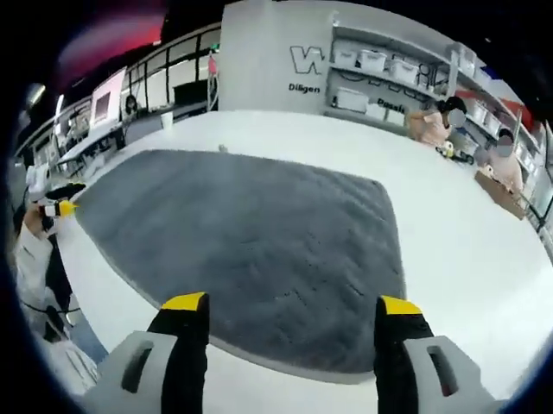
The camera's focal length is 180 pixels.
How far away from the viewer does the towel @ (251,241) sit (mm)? 196 millimetres
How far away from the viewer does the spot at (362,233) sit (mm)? 213 millimetres
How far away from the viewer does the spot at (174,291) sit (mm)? 140 millimetres
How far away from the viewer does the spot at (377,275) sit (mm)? 166 millimetres
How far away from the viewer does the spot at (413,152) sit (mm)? 606 millimetres
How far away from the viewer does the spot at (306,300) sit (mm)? 147 millimetres
